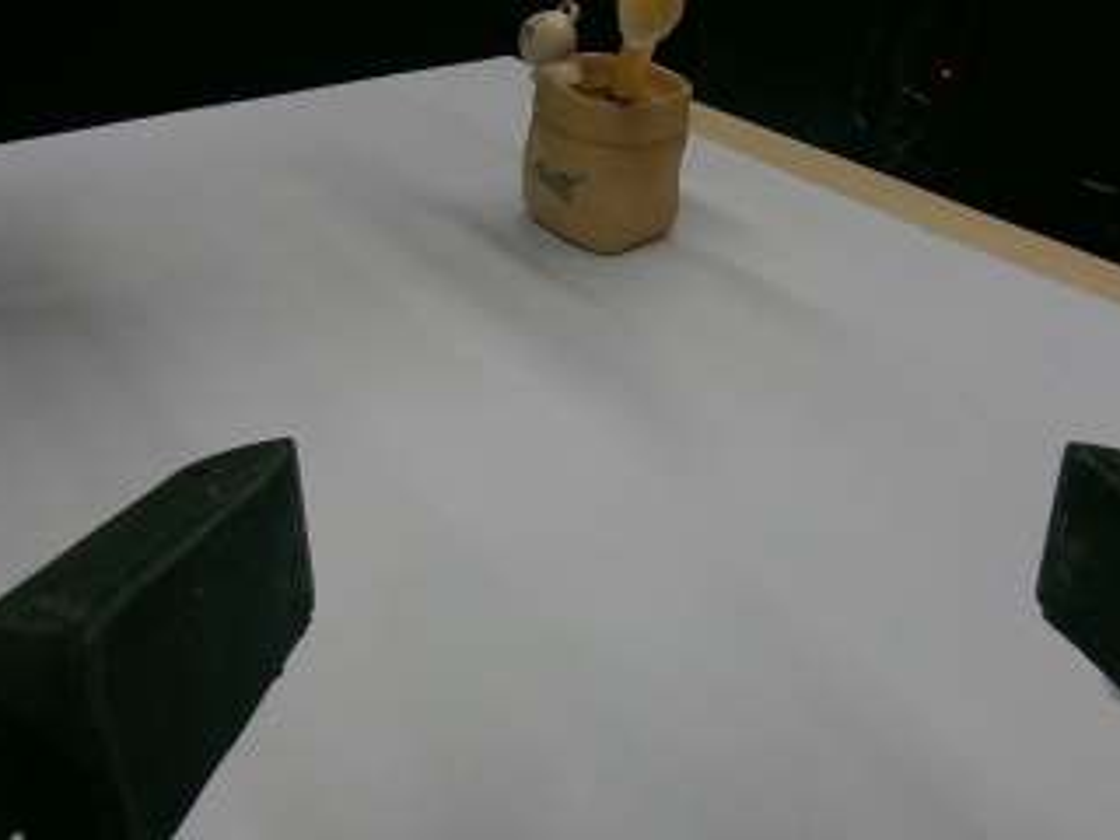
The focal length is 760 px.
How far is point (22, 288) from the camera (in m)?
0.33
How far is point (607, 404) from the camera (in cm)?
29.3
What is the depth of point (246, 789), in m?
0.18
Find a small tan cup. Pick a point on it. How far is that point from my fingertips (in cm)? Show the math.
Where the fingertips would meet: at (667, 463), depth: about 11.2 cm
Small tan cup: at (600, 159), depth: about 35.2 cm
Ahead = object depth - fingertip depth = 35.2 - 11.2 = 24.0 cm
Right of the fingertips: about -1.2 cm
Down from the fingertips: about -12.7 cm
Distance = sqrt(ahead^2 + right^2 + down^2) = sqrt(24.0^2 + (-1.2)^2 + (-12.7)^2) = 27.2 cm
